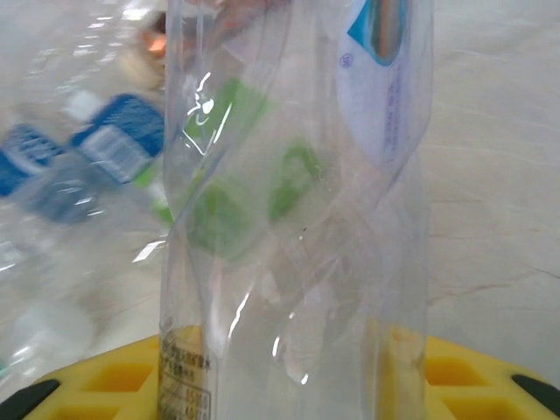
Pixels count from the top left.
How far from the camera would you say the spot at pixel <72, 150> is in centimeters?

About 18.9 cm

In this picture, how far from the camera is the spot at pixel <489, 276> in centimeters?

About 14.5 cm

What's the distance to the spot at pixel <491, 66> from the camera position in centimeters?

About 17.8 cm

